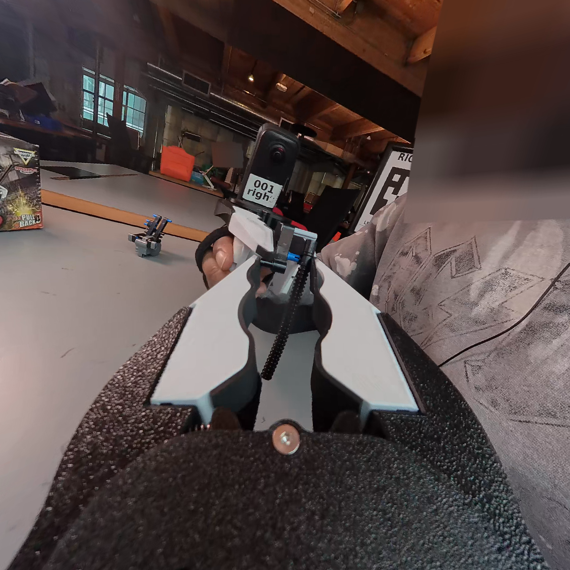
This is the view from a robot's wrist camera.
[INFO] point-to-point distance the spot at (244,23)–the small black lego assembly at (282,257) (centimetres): 431
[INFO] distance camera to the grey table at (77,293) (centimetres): 31
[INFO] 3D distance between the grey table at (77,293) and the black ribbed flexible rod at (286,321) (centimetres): 32
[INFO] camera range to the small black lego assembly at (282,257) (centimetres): 15
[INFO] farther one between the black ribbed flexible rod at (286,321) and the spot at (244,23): spot at (244,23)
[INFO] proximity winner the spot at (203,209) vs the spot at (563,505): spot at (563,505)
